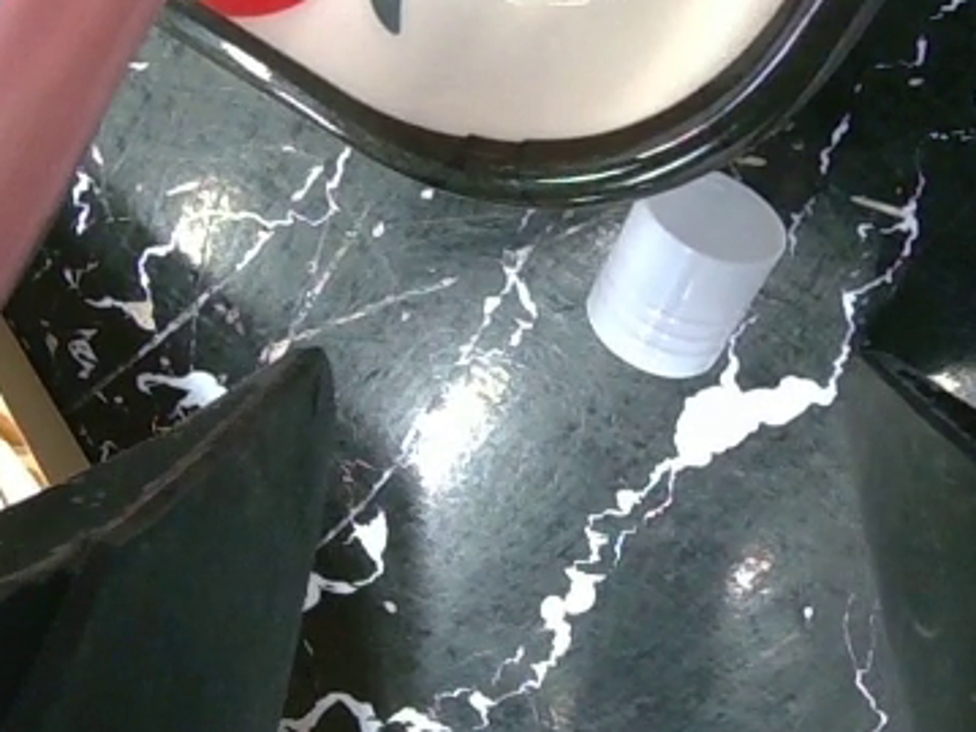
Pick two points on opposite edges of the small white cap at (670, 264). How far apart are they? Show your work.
Real size ≈ 1.9 cm
Endpoints: (621, 235), (747, 310)
Size in pixels = √((747 - 621)² + (310 - 235)²) = 147 px
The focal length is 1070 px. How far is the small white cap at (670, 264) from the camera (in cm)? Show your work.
Depth = focal length × real size / size in pixels = 1070 × 1.9 / 147 = 13.8 cm
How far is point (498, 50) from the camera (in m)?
0.133
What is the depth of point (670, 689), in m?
0.197
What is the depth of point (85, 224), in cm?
18.4
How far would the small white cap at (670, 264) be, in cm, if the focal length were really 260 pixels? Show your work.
Depth = focal length × real size / size in pixels = 260 × 1.9 / 147 = 3.4 cm
